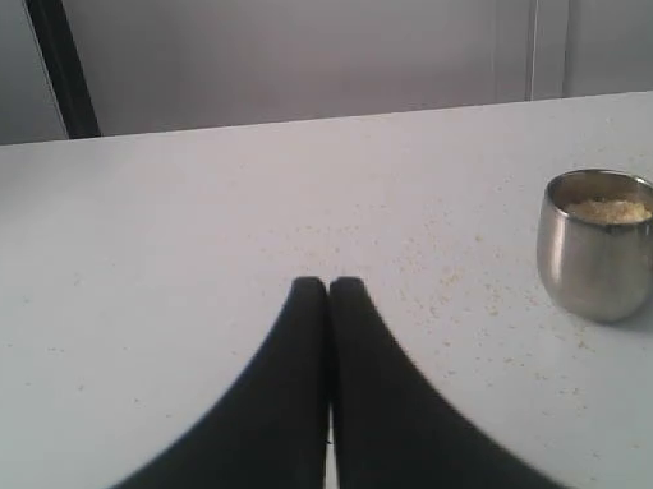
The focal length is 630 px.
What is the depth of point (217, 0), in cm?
105.8
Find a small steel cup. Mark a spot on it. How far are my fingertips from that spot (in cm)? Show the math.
Where the fingertips would meet: pixel (326, 323), depth ~ 12.0 cm
Small steel cup: pixel (602, 270), depth ~ 36.3 cm
Forward = object depth - fingertip depth = 36.3 - 12.0 = 24.3 cm
Right of the fingertips ~ 16.1 cm
Down from the fingertips ~ 3.4 cm
Total distance = sqrt(forward**2 + right**2 + down**2) = sqrt(24.3**2 + 16.1**2 + 3.4**2) = 29.3 cm
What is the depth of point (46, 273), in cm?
50.2
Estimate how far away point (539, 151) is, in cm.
60.4
